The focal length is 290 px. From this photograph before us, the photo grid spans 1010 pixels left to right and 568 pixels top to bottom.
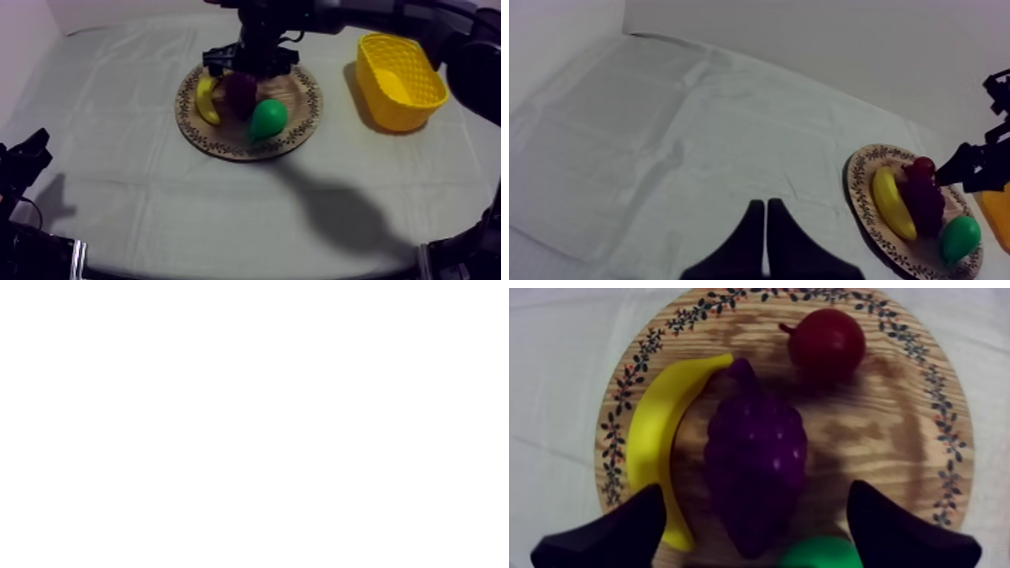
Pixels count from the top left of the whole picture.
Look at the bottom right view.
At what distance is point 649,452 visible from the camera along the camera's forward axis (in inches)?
7.16

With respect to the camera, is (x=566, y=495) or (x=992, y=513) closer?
(x=992, y=513)

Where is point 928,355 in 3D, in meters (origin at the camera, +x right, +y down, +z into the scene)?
(0.123, -0.056, 0.192)

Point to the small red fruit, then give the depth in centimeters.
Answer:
(826, 340), 16.8 centimeters

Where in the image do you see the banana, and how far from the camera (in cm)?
[654,429], 18.3 cm

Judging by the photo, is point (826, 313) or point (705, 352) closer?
point (826, 313)

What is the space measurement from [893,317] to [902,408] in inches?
2.74

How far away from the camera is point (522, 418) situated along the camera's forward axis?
0.231 meters

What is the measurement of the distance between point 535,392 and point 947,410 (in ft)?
1.253

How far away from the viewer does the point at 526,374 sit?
233 millimetres

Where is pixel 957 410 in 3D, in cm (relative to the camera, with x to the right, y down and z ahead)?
(14.6, -1.4, 18.8)

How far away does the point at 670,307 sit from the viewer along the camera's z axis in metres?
0.209

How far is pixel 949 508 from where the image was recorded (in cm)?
18.6

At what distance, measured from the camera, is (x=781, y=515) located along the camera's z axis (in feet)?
0.535

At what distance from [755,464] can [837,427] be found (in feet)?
0.250

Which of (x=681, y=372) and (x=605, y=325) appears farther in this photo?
(x=605, y=325)

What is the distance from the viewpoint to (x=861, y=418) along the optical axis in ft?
0.665

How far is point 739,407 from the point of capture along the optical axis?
0.536 feet

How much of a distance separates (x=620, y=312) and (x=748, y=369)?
0.492 feet

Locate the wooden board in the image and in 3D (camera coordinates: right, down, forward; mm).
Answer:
(867, 436), at (72, 6, 202)
